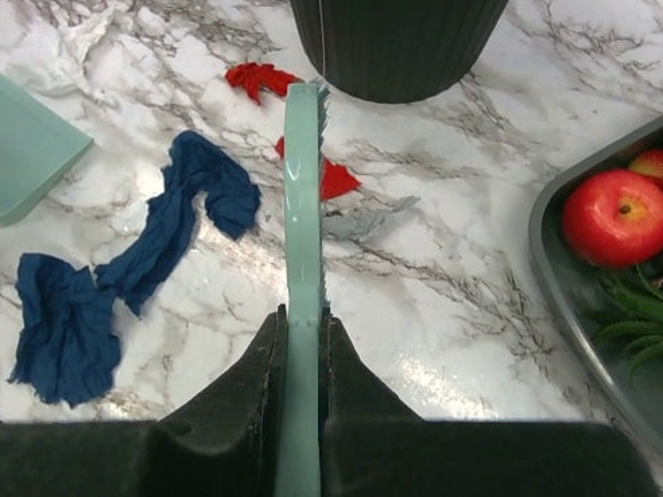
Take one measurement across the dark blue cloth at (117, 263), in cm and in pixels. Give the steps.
Actual size ~ 25.7 cm
Edges: (14, 381), (218, 149)
Size in pixels = sqrt((218 - 14)**2 + (381 - 149)**2) = 309 px
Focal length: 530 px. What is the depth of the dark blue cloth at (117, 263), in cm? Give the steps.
Depth = focal length * actual size / size in pixels = 530 * 25.7 / 309 = 44.1 cm
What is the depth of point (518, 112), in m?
0.492
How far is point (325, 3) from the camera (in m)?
0.383
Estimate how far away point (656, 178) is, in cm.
43.6
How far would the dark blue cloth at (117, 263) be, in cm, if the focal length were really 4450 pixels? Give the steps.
Depth = focal length * actual size / size in pixels = 4450 * 25.7 / 309 = 370.1 cm
